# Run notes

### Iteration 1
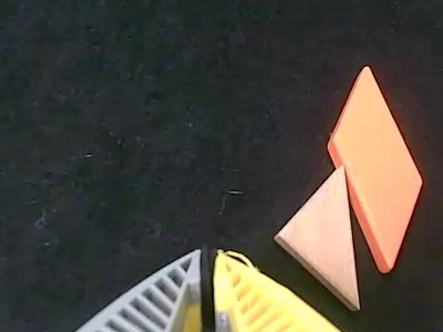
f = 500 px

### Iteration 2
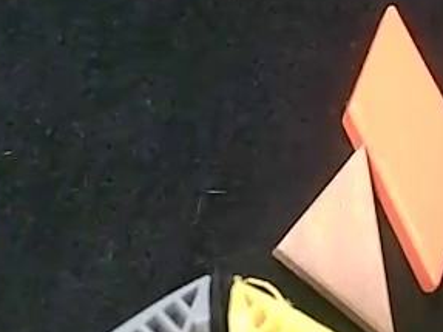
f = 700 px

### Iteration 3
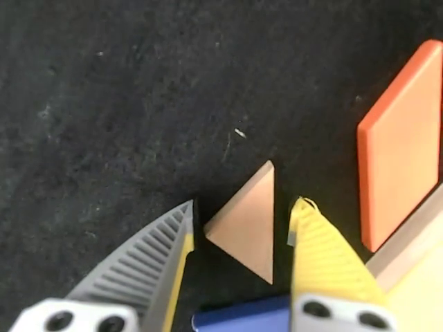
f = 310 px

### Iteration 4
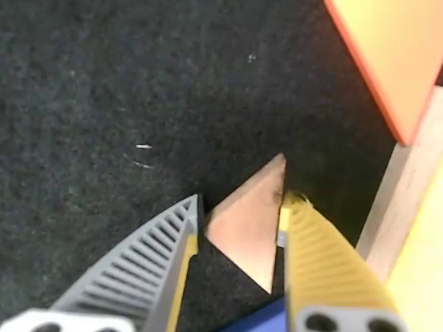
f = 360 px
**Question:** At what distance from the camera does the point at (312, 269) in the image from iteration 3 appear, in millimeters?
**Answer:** 89

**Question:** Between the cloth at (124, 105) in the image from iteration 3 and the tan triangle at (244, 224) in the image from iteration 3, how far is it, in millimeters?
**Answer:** 59

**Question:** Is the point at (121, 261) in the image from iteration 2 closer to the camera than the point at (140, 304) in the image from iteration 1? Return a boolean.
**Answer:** false

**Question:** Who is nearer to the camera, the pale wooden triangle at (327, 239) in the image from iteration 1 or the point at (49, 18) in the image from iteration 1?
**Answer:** pale wooden triangle at (327, 239) in the image from iteration 1

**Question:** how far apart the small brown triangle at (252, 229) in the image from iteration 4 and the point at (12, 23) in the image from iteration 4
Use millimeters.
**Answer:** 90

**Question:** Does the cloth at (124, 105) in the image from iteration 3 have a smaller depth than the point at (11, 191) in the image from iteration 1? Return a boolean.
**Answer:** true

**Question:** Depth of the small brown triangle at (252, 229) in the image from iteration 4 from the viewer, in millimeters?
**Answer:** 116

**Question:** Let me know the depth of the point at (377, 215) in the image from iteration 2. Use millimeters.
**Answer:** 170

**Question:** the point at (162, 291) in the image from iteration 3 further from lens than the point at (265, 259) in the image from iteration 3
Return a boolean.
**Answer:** false

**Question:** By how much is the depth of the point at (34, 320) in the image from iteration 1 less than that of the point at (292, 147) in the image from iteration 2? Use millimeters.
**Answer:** 26

